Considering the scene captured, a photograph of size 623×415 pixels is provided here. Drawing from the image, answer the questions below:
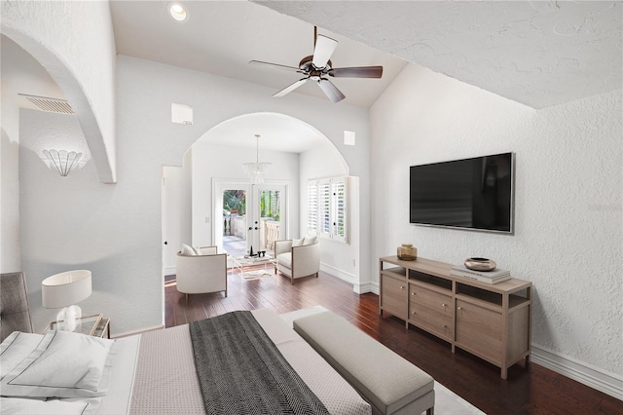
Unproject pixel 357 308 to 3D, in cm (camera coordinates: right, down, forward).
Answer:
(65, 141, 375)

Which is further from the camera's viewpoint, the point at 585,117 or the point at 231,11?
the point at 231,11

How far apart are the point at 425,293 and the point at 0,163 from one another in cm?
404

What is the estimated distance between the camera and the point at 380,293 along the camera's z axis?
11.4ft

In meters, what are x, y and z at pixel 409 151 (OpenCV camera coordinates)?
(1.36, -0.78, 3.72)

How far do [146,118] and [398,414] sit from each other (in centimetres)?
343

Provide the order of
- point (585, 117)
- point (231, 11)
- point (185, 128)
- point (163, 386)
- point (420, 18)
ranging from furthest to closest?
point (185, 128)
point (231, 11)
point (585, 117)
point (163, 386)
point (420, 18)

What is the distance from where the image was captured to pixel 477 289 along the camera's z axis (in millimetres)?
2701

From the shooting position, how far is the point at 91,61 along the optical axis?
66.6 inches

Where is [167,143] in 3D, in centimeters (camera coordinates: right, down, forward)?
(-162, -72, 303)

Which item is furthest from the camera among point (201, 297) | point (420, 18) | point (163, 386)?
point (201, 297)

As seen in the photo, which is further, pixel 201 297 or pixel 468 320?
pixel 201 297

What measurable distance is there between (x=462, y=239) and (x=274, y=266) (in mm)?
3699

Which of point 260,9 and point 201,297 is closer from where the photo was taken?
point 260,9

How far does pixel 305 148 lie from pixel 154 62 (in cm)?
383

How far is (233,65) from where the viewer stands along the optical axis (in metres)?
3.16

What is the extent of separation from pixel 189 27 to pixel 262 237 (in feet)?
15.9

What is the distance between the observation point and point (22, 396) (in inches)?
48.4

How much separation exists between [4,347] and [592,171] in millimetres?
4098

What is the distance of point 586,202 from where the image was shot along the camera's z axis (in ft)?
7.17

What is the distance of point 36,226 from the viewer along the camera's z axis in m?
2.56

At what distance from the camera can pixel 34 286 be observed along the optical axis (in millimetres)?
2547

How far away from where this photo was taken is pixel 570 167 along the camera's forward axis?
89.2 inches
